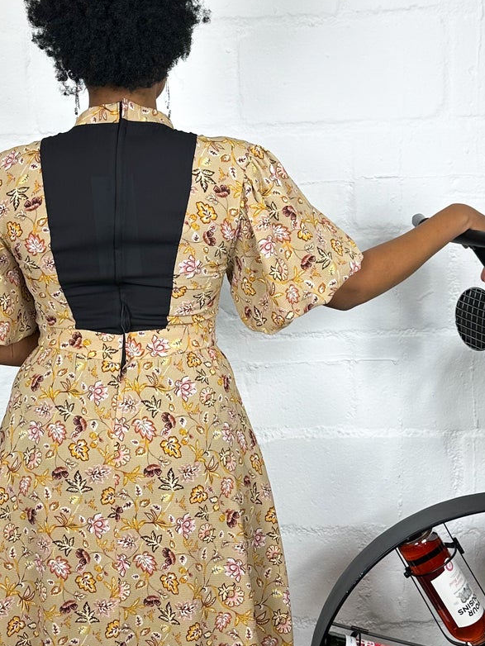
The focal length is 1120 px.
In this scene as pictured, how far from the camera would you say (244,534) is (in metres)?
1.53

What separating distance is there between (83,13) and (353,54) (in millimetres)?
634

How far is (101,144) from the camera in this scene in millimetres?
1416

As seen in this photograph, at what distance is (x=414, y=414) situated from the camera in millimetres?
2032

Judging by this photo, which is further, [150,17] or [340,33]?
[340,33]

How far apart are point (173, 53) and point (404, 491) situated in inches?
38.5

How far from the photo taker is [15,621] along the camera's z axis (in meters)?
1.56

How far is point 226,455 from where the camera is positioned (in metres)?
1.49

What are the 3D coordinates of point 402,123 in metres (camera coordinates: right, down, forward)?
(0.27, -0.34, 1.93)

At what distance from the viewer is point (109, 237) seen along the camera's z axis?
4.65 ft

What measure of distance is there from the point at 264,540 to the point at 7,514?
361mm

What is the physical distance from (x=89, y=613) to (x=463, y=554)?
820mm

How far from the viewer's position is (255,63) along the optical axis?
75.0 inches

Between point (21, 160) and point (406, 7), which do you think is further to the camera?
point (406, 7)

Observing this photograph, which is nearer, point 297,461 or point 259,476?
point 259,476

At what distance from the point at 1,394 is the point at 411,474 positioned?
76cm

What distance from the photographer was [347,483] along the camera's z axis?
6.76ft

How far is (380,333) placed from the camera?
6.57 feet

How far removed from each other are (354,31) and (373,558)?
0.87 meters

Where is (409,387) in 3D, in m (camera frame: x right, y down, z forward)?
(0.30, 0.11, 2.02)

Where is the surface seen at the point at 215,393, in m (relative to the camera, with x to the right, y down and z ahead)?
(-0.04, 0.09, 1.50)
